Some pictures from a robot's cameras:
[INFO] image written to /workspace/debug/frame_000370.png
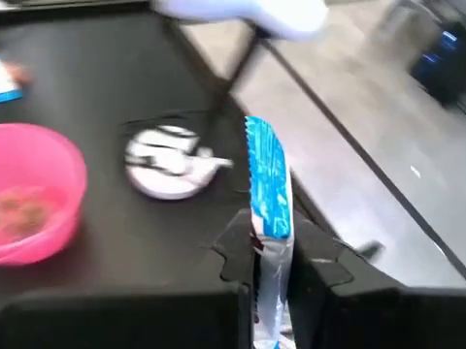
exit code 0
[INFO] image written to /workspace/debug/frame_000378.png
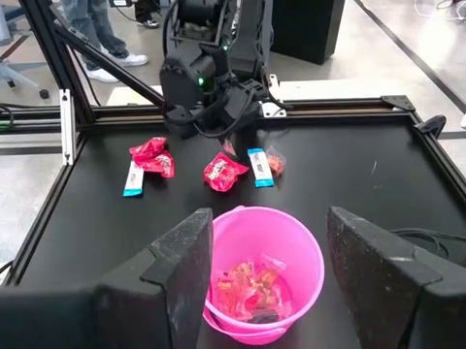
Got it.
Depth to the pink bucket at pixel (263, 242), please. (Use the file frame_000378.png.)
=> Measured from the camera, the pink bucket at pixel (263, 242) is 0.42 meters away.
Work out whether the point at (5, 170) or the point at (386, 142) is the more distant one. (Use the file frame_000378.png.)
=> Of the two, the point at (5, 170) and the point at (386, 142), the farther is the point at (5, 170).
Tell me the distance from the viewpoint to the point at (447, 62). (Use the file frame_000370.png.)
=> The camera is separated from the point at (447, 62) by 2.27 meters.
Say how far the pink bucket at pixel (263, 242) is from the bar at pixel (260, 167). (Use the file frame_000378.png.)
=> The 3D distance between the pink bucket at pixel (263, 242) and the bar at pixel (260, 167) comes to 0.21 meters.
